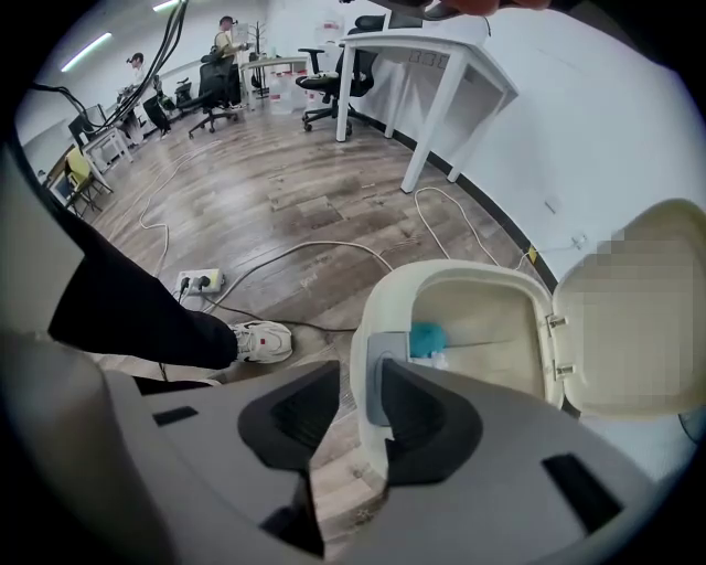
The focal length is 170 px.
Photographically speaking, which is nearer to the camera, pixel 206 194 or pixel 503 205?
pixel 206 194

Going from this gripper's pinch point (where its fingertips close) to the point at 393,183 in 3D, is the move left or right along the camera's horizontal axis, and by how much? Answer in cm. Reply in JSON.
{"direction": "right", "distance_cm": 24.3}

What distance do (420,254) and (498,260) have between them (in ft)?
1.72

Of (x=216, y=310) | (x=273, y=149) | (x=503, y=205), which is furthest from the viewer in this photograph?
(x=273, y=149)

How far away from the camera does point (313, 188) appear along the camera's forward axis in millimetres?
831

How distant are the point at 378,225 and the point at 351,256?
22.5 centimetres

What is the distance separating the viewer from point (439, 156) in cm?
107.3

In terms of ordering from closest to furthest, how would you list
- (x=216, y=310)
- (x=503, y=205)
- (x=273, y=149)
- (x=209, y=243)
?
(x=216, y=310), (x=209, y=243), (x=503, y=205), (x=273, y=149)

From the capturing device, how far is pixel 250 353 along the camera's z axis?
1.359 feet

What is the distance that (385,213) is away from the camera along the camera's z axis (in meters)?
0.80

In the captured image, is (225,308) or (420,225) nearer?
(225,308)

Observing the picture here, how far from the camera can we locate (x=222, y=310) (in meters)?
0.51

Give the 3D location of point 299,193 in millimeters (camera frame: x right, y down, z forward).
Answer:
(-288, -459, 800)

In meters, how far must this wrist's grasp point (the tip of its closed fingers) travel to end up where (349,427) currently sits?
0.49

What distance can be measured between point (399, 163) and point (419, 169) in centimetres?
37.9

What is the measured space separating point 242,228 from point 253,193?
0.26m

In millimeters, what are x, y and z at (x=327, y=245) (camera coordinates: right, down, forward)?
(-113, -147, 674)

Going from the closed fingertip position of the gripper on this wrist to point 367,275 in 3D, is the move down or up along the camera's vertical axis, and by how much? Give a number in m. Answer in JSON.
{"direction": "up", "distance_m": 0.076}

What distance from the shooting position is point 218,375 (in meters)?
0.42

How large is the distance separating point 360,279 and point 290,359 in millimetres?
363

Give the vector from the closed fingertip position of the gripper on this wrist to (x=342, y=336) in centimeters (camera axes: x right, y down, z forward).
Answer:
(-3.2, 12.4, 42.3)

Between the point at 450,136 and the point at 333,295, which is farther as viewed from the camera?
the point at 450,136

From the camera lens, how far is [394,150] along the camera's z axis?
117.7 centimetres

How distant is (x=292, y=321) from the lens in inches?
20.89

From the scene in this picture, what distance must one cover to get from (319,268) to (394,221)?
17.27 inches

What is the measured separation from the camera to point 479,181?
928mm

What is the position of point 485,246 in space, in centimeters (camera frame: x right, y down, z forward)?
(75.4, -20.0, 81.5)
